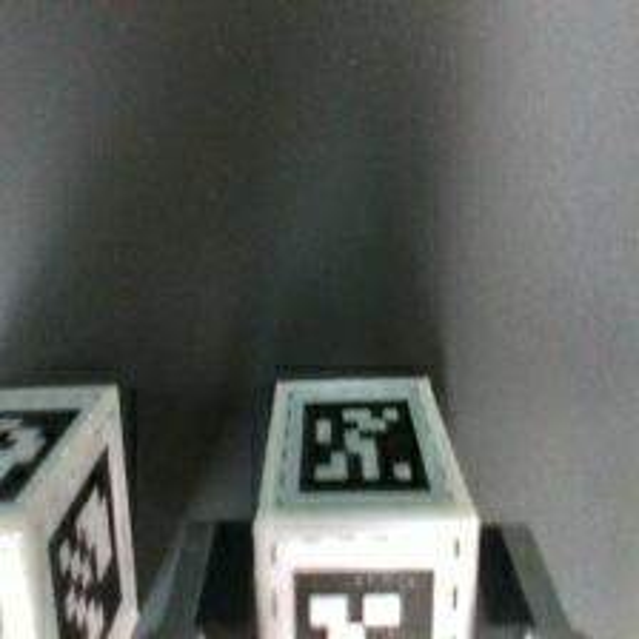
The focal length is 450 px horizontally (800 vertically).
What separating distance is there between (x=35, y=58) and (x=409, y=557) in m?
0.079

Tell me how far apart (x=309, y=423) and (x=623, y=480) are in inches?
2.65

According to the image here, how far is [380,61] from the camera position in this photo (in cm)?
8.0

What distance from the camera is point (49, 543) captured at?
63 mm

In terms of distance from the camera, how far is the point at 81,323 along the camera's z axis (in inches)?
3.43

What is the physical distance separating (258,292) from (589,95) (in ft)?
0.210

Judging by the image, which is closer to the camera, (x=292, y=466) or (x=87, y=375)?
(x=292, y=466)

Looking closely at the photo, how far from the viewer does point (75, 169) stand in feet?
0.271

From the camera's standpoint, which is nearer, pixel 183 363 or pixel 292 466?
pixel 292 466

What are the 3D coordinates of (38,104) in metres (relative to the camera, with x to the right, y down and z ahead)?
(-0.051, -0.021, 0.081)

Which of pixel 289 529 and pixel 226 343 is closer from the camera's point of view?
pixel 289 529

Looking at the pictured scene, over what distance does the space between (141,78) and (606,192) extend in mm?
86

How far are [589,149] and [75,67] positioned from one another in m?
0.093

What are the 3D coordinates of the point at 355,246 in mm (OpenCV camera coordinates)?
(6, -7, 85)

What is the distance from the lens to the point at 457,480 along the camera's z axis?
6.6 centimetres

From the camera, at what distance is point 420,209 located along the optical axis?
0.084 metres

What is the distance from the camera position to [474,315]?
8.8 centimetres

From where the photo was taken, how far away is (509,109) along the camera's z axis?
8.2 cm

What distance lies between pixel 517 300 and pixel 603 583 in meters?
0.042

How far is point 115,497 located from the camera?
3.16 inches

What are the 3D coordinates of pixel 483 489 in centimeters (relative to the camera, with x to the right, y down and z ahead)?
(3.3, 2.0, 9.3)
